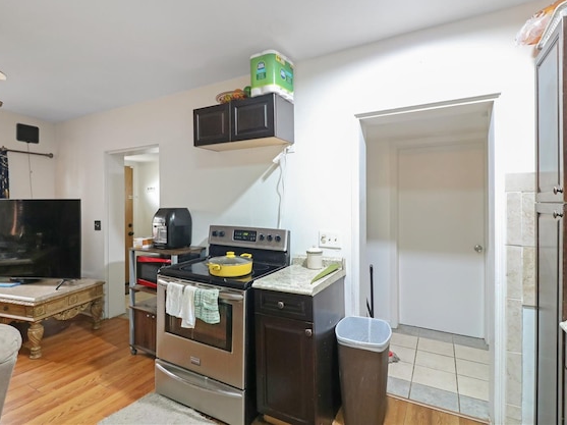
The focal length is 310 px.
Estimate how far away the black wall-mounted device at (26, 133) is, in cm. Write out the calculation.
Endpoints: (15, 133), (39, 133)
Real size: about 28.0 cm
Size in pixels = 39 - 15 = 24 px
Depth = focal length * real size / size in pixels = 310 * 28.0 / 24 = 361.7 cm
